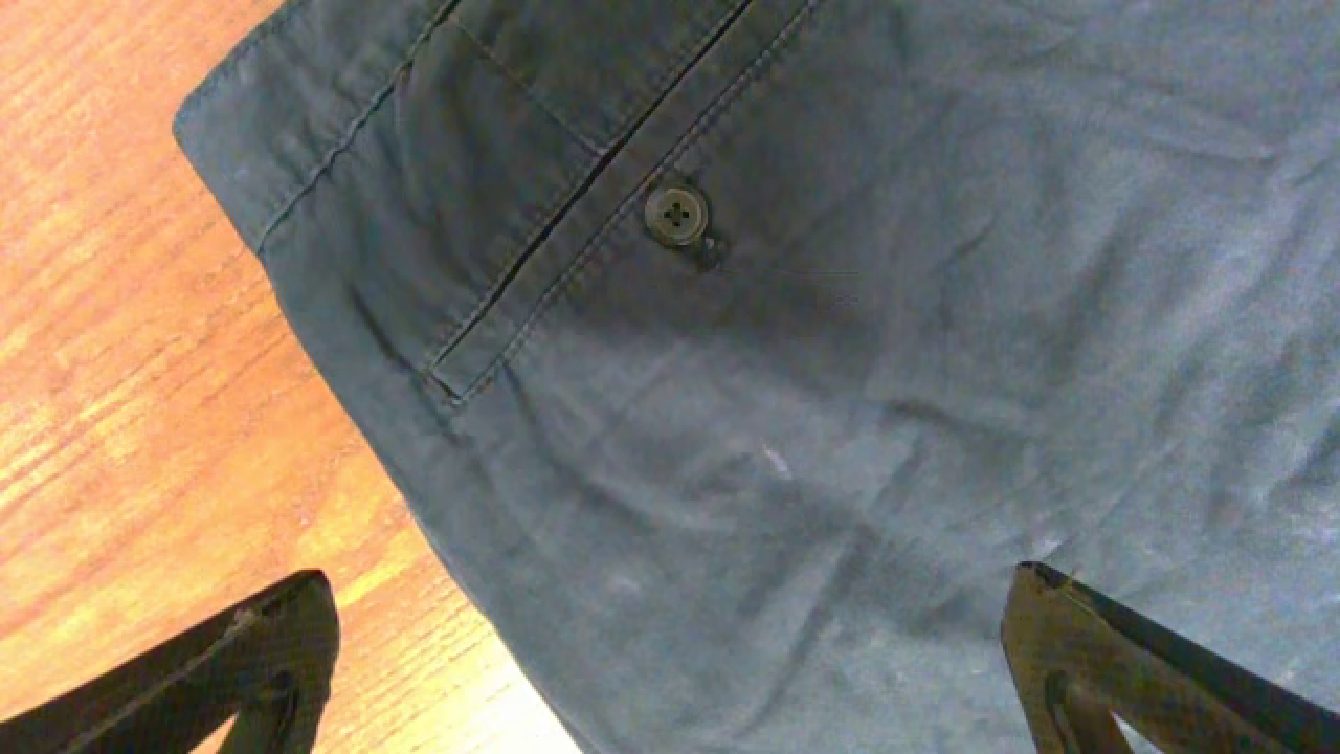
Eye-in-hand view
Hey, how wide's the button in mm? Use a full sentence.
The button has a width of 15 mm.

Checking: how far is the navy garment from my camera right now in mm? Use a full sentence.
The navy garment appears at a camera distance of 166 mm.

Give me the depth of the button. (Unit: mm) Use a full sentence.
The button has a depth from the camera of 164 mm.

